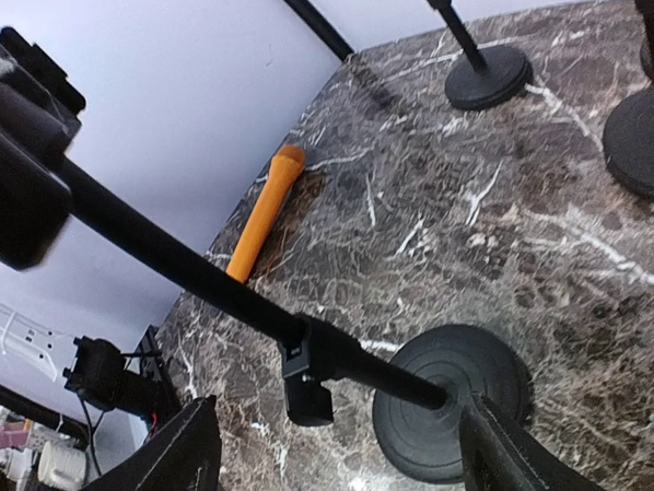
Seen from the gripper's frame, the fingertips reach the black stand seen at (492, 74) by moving 0.166 meters to the right, 0.083 meters up and 0.340 meters forward.
